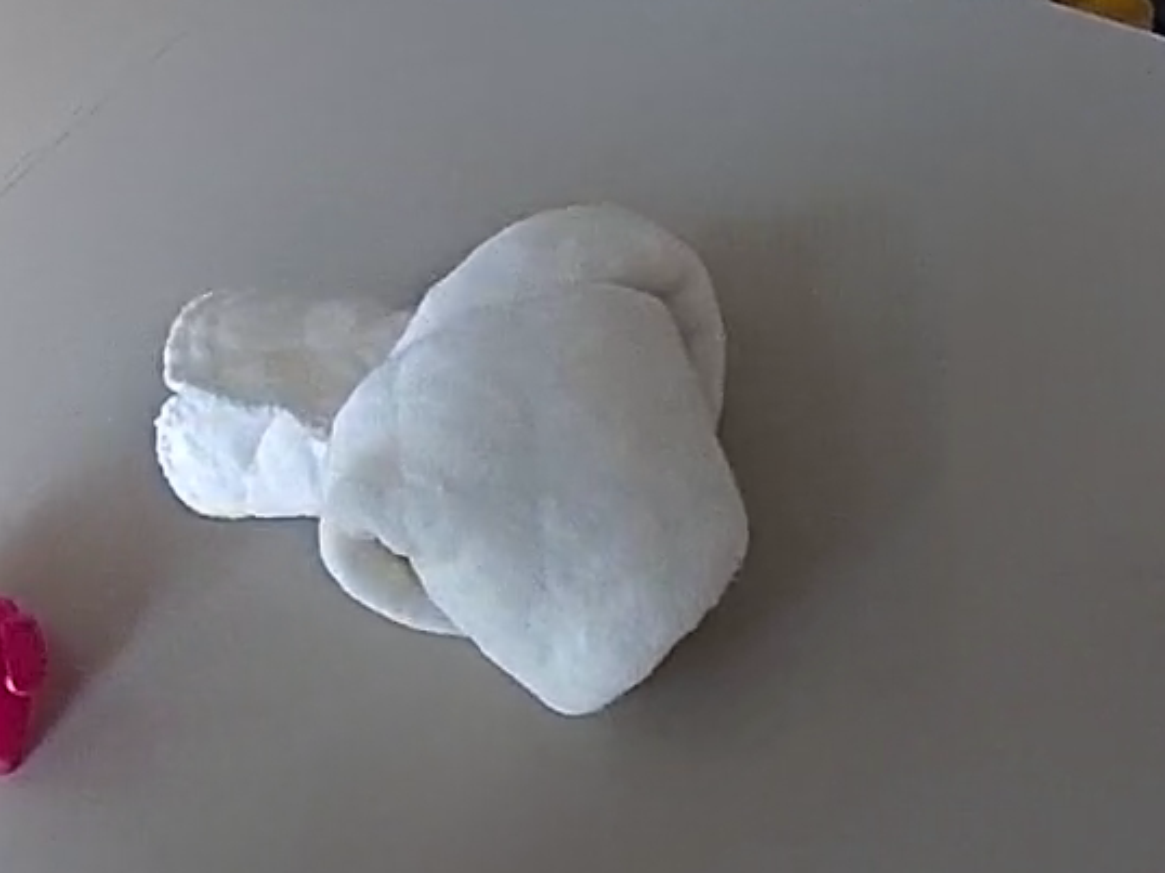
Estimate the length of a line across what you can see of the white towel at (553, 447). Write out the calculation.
Physical size: about 6.4 cm
Endpoints: (404, 329), (726, 584)
Apparent size = sqrt((726 - 404)^2 + (584 - 329)^2) = 411 px
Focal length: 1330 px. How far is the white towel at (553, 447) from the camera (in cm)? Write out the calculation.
Distance = focal length * physical size / apparent size = 1330 * 6.4 / 411 = 20.7 cm
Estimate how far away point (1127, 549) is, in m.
0.22
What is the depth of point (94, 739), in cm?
26.2
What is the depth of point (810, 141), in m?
0.30
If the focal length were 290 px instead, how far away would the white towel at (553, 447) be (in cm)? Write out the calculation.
Distance = focal length * physical size / apparent size = 290 * 6.4 / 411 = 4.5 cm
